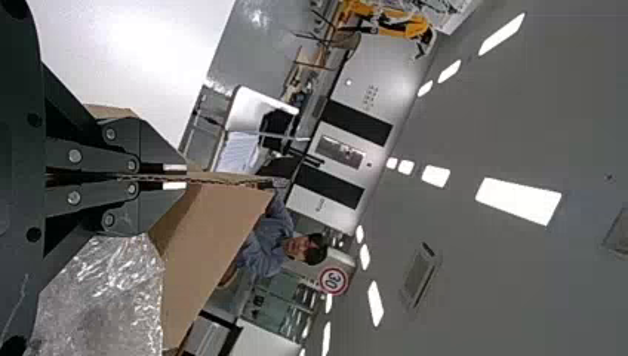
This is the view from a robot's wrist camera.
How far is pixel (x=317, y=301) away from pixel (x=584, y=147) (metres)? 10.2
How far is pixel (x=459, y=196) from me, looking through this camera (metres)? 4.1
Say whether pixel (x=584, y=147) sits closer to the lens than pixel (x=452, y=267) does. Yes
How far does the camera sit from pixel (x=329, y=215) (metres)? 10.9
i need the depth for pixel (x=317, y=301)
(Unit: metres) 11.2
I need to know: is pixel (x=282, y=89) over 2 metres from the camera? Yes
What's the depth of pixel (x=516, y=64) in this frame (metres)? 4.1
